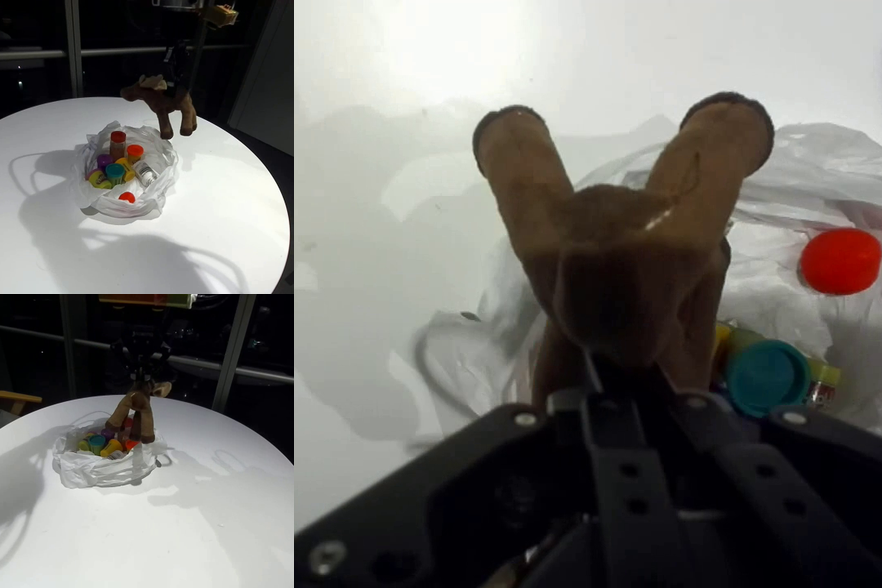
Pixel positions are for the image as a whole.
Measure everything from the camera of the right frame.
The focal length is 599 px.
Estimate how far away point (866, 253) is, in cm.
36.7
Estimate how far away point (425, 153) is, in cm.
40.0
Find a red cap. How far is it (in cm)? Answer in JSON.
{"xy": [841, 261], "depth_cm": 37.1}
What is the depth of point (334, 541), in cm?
8.8
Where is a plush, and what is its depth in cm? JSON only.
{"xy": [609, 238], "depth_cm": 12.7}
